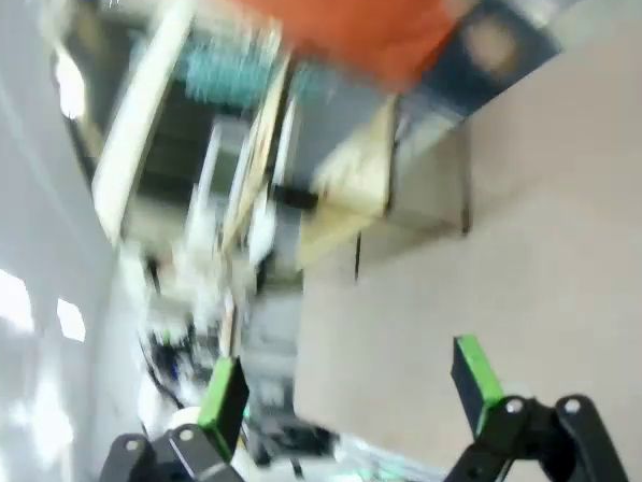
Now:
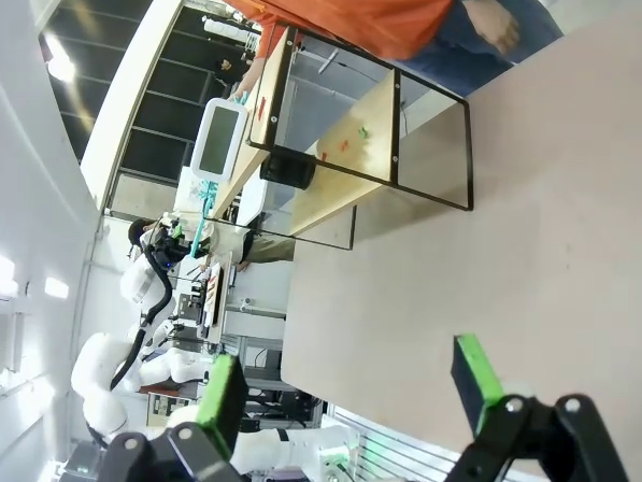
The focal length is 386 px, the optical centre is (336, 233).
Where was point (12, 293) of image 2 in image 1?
[28, 330]
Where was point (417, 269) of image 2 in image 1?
[418, 295]
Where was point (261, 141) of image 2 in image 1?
[259, 178]
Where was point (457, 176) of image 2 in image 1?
[453, 202]
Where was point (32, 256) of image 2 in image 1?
[47, 290]
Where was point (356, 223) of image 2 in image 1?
[360, 253]
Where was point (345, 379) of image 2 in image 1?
[353, 405]
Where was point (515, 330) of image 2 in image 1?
[511, 350]
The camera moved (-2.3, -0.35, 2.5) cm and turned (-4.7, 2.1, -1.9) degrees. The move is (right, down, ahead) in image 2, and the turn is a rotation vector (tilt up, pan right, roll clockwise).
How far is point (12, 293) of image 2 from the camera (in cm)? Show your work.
Match in image 1: (28, 330)
Lens distortion: too large to triangulate
Estimated depth ≈ 237.6 cm
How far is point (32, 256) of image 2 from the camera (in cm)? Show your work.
Match in image 1: (47, 290)
Lens distortion: too large to triangulate
Estimated depth ≈ 277.2 cm
